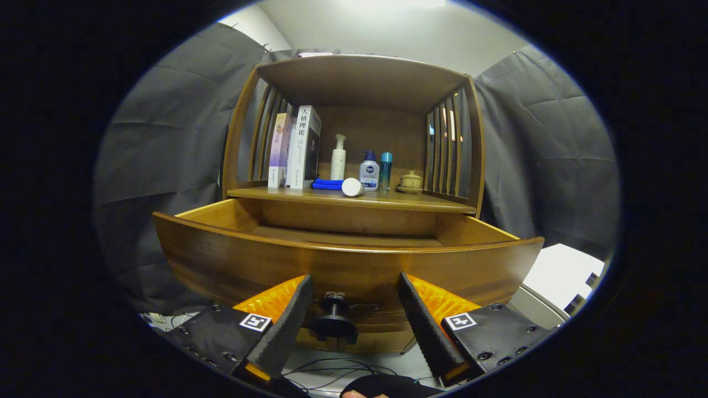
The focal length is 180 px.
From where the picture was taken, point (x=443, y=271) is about 14.4cm away.
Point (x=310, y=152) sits 47.5cm from the camera.
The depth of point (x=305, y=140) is 42.3cm.
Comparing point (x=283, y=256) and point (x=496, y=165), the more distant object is point (x=496, y=165).
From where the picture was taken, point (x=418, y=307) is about 9.0cm away.
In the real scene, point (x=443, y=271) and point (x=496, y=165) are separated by 111.7cm, point to point.
